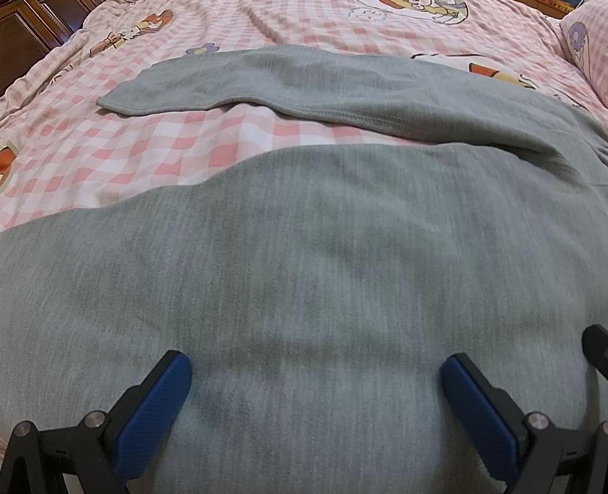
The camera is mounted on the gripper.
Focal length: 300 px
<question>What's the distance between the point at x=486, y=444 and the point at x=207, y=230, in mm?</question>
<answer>roughly 129 mm</answer>
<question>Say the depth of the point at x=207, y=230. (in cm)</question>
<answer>The point at x=207, y=230 sits about 12.3 cm away.</answer>
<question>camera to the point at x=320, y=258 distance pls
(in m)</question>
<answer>Close to 0.113 m.</answer>
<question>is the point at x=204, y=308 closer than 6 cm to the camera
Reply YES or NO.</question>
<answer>NO</answer>
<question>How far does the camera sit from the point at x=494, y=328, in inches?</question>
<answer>I'd say 3.7 in.</answer>
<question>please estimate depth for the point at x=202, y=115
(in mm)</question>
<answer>Approximately 202 mm.</answer>
